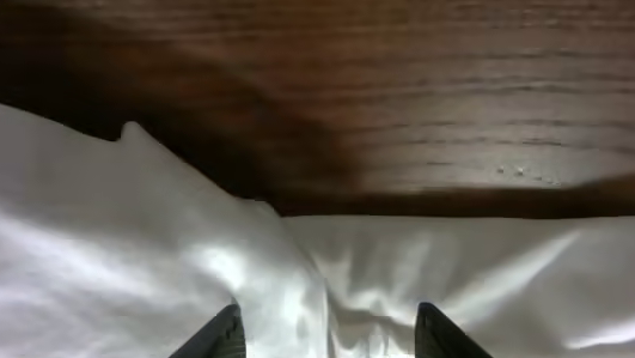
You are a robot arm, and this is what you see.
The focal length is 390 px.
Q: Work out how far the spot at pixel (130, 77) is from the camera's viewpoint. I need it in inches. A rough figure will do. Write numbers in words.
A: four inches
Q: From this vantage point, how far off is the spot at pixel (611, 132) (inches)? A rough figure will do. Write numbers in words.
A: four inches
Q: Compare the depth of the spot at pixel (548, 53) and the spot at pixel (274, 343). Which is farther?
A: the spot at pixel (274, 343)
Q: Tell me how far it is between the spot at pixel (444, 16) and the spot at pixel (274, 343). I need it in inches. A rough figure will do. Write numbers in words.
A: four inches
